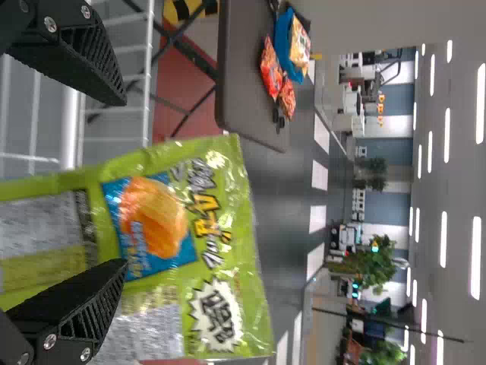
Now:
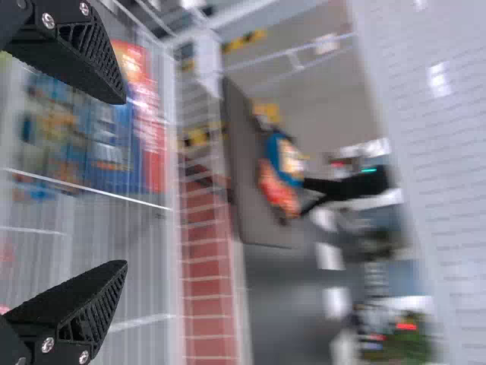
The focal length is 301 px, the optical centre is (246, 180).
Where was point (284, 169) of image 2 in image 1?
[292, 57]
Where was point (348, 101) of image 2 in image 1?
out of view
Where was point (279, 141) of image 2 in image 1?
[293, 20]
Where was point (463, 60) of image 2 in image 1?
out of view
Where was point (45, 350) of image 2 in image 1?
on the gripper
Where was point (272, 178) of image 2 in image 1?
[275, 64]
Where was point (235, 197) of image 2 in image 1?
[223, 71]
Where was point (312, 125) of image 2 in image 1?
[336, 13]
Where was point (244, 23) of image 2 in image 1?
out of view
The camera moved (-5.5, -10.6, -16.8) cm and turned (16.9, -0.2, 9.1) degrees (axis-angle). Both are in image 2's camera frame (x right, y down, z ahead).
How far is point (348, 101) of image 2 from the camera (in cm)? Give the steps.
In image 1: out of view, so can't triangulate
Estimated depth: about 176.4 cm
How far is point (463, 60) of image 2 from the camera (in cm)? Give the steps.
In image 1: out of view, so can't triangulate
Estimated depth: about 36.1 cm
